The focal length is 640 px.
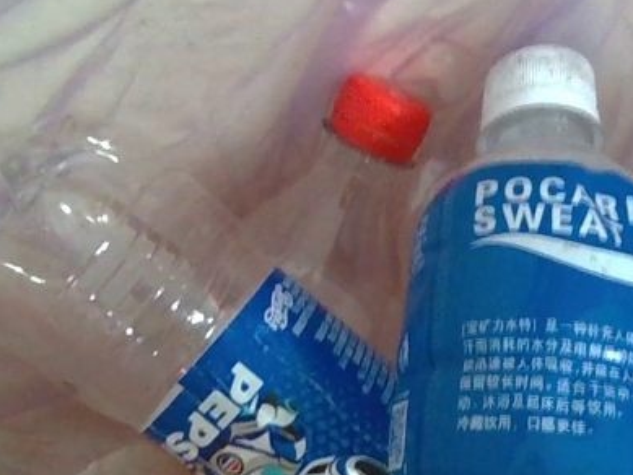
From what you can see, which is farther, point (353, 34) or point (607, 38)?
point (353, 34)

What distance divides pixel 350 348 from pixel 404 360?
3.3cm

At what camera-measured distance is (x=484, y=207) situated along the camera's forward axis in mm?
136

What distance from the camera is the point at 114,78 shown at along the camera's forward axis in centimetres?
17.4

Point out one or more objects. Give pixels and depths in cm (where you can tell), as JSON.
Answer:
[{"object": "clear ribbed bottle", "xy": [165, 326]}, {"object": "blue-label bottle", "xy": [539, 342], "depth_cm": 11.6}]

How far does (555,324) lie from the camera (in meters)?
0.117

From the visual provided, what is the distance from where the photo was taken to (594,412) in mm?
109

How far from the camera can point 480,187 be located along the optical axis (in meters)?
0.139

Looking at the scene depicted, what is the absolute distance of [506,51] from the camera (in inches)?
7.09

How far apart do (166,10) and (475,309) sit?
10.8 cm

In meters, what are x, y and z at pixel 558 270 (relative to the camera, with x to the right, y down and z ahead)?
(0.048, 0.006, 0.122)

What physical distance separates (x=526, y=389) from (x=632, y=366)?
0.021 m

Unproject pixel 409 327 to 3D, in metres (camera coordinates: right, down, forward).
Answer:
(0.021, 0.020, 0.140)

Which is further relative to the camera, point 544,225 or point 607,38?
point 607,38

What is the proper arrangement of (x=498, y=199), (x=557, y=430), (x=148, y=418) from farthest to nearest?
(x=148, y=418) > (x=498, y=199) > (x=557, y=430)

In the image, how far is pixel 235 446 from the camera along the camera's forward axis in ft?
0.501

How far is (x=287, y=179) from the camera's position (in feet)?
0.707

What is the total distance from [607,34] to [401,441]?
0.370 feet
